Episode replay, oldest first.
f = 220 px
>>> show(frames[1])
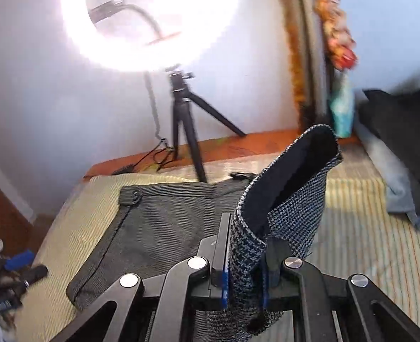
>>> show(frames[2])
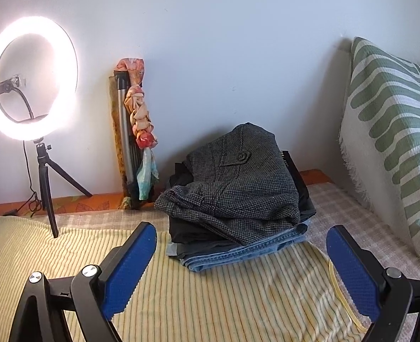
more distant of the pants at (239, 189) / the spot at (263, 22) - the spot at (263, 22)
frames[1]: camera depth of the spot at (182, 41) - 29.8 centimetres
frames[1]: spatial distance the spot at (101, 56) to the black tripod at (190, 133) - 19.2 centimetres
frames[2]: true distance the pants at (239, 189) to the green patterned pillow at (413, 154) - 40.7 centimetres
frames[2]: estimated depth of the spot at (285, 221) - 30.2 centimetres
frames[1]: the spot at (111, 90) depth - 47.1 centimetres
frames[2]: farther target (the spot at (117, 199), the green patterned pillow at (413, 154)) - the spot at (117, 199)
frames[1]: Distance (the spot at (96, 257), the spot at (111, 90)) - 37.7 centimetres
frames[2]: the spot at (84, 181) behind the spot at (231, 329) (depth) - 29.7 centimetres
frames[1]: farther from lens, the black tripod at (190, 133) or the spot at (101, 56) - the black tripod at (190, 133)
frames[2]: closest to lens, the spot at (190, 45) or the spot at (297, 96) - the spot at (190, 45)
